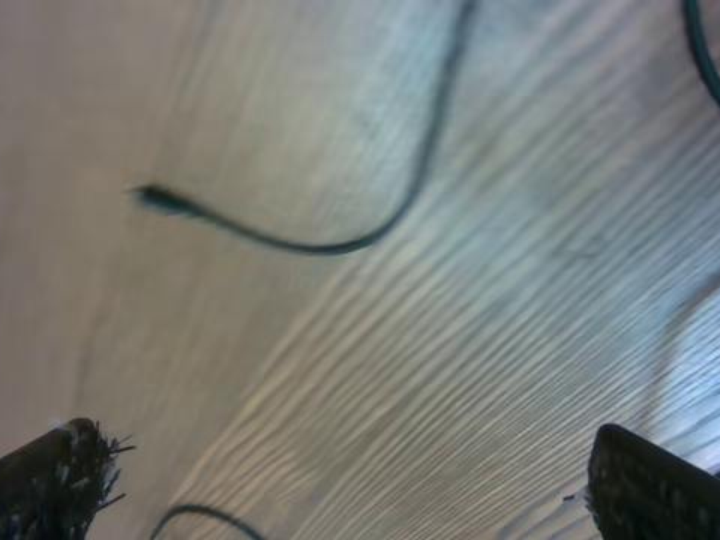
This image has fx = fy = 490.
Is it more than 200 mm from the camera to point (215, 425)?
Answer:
yep
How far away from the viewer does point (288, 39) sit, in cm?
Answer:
21.1
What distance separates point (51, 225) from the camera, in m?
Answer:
0.313
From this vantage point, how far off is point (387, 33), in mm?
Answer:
196
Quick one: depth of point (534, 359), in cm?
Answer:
23.1
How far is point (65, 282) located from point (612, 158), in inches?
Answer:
13.3
